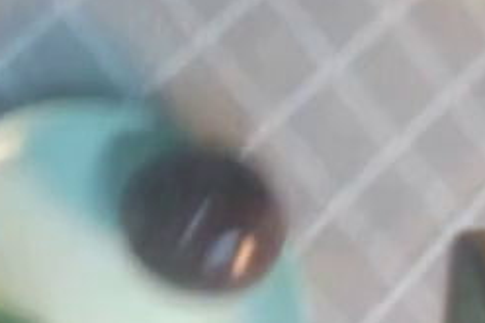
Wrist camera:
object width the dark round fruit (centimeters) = 6.2
